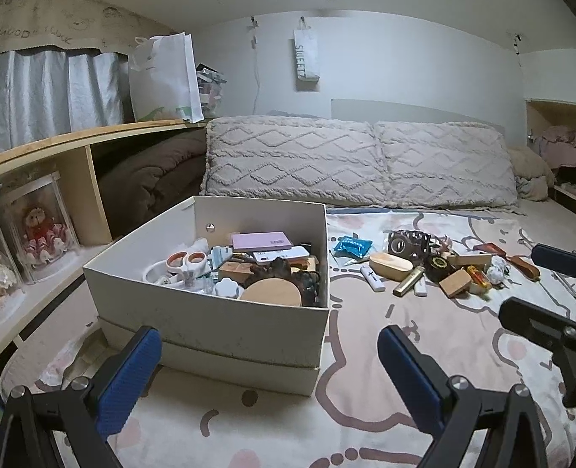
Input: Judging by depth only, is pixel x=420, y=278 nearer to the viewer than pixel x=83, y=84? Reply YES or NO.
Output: YES.
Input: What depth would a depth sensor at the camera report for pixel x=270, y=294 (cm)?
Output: 27.3
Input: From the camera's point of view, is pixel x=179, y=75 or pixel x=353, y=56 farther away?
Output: pixel x=353, y=56
